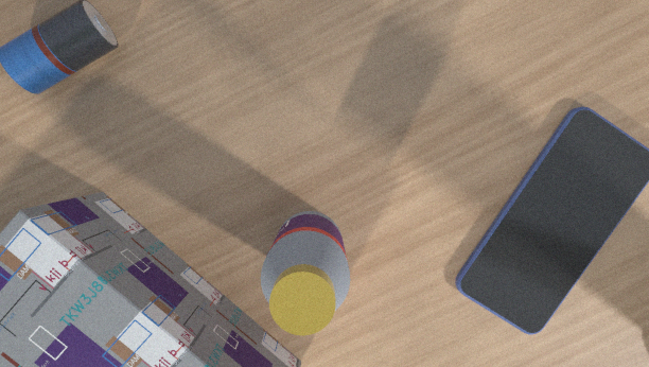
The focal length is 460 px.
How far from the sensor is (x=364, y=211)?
32.7 cm

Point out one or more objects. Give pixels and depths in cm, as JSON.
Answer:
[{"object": "battery", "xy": [57, 47], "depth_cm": 28.6}, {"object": "bottle", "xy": [305, 274], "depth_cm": 20.2}, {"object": "box", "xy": [101, 330], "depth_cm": 23.9}, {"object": "phone", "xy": [557, 220], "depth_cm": 32.1}]

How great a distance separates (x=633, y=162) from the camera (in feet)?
1.042

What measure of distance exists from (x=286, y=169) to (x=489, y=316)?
18.6 centimetres

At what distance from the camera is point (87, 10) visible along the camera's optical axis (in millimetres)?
290

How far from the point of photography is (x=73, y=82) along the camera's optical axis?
31.9 centimetres

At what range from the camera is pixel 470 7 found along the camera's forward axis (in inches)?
12.46

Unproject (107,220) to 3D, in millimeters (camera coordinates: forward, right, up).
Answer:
(294, -139, -24)

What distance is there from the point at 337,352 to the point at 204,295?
10.9 centimetres

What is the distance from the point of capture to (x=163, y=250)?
1.043 ft

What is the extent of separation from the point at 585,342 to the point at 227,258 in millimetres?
277

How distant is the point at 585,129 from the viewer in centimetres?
31.5

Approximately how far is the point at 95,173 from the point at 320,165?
0.158 m

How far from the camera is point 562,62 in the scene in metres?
0.320

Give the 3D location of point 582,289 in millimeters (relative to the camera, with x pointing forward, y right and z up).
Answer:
(333, 193, -79)
